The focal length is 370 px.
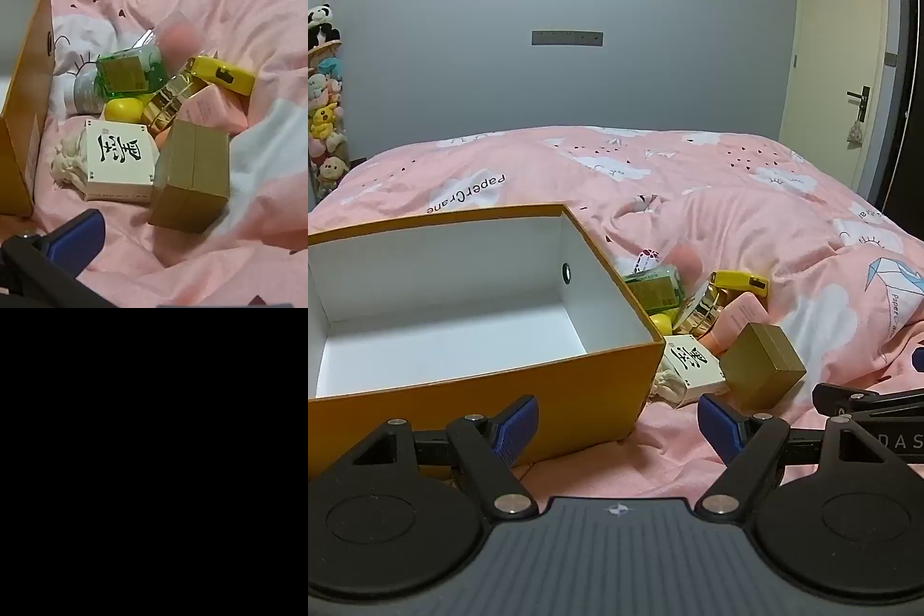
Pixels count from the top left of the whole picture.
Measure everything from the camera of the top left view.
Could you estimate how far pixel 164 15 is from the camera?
1.415 feet

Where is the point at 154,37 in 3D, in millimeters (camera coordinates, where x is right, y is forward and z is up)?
(-2, 373, 120)

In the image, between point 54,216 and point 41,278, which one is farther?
point 54,216

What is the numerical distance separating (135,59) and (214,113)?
0.351 feet

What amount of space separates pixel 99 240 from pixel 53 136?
23.6 centimetres

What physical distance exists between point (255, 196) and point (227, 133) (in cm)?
6.3

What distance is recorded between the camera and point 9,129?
222 millimetres

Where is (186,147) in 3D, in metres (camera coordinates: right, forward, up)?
(0.022, 0.255, 0.004)

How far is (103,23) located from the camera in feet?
1.471

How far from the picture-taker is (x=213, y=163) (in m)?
0.251

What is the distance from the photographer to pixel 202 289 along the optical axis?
0.197m

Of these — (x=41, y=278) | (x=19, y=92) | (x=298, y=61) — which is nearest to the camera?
(x=41, y=278)

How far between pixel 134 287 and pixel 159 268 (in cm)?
6.4

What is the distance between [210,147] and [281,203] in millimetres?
68

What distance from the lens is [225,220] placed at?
24.3 centimetres

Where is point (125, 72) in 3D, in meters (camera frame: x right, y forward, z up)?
(-0.029, 0.361, 0.080)

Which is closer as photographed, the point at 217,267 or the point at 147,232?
the point at 217,267

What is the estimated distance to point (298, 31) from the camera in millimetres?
301

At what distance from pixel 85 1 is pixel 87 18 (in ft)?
0.137

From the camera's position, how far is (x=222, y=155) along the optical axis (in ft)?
0.848

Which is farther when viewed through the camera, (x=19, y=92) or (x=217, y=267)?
(x=19, y=92)

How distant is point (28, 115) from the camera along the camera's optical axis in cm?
28.1

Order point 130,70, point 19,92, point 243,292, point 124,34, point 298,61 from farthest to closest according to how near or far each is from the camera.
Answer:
point 124,34 → point 130,70 → point 298,61 → point 19,92 → point 243,292
